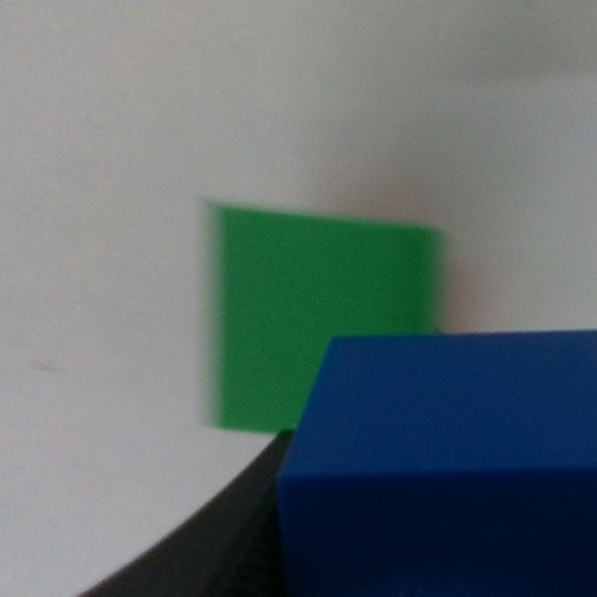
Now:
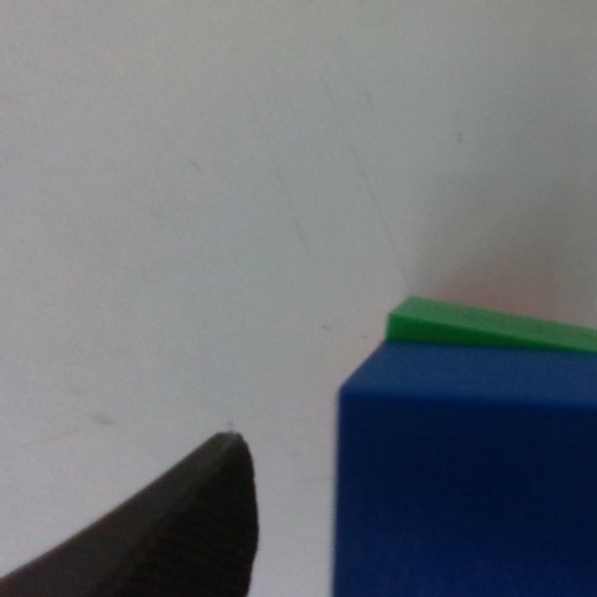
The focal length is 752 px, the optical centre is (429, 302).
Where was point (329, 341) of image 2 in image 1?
hidden
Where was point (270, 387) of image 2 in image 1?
[192, 325]
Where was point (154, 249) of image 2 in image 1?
[77, 211]
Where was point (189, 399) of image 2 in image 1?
[121, 342]
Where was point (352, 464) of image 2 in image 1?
moved
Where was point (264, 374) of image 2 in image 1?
[185, 314]
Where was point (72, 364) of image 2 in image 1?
[15, 319]
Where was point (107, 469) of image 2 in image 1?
[55, 410]
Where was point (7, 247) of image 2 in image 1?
out of view
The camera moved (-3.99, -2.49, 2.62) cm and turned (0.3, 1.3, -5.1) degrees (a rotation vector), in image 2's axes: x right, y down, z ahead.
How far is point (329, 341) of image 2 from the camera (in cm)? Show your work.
In image 1: hidden, so can't triangulate
Depth by eye ≈ 23.8 cm
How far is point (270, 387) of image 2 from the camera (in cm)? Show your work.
In image 1: (192, 325)
Lens distortion: small
Corrected for the turn = (192, 325) rotated by (-0.3, -1.3, 5.1) degrees = (172, 307)
Parallax in x = 172 - 270 = -98 px
Pixels from centre = 172 - 429 = -257 px
Depth = (focal length × move right - pixels from centre × move ahead) / parallax = (752 × (-3.99) - (-257) × 2.62) / (-98) = (-3000.48 - (-673.34)) / (-98) = -2327.14 / (-98) = 23.7 cm
